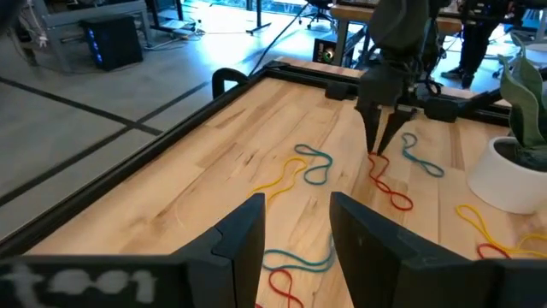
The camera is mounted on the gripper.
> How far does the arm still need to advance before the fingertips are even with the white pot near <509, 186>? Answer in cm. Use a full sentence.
The fingertips would draw level with the white pot near <509, 186> after a forward move of 25.1 centimetres.
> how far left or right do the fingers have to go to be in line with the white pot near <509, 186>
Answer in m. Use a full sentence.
The lateral move that lines the hand up with the white pot near <509, 186> is 0.317 metres right.
